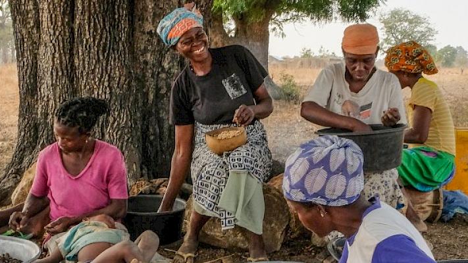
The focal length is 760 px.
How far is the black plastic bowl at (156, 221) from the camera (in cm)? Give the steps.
Edges: (122, 220), (183, 220)
Physical span ≈ 29.8 cm
Span in the image = 183 - 122 = 61 px
Distance = focal length × physical span / span in the image = 760 × 29.8 / 61 = 371.3 cm
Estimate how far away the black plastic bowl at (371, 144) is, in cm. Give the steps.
Edges: (316, 133), (405, 127)
Physical span ≈ 38.5 cm
Span in the image = √((405 - 316)² + (133 - 127)²) = 89 px
Distance = focal length × physical span / span in the image = 760 × 38.5 / 89 = 328.8 cm
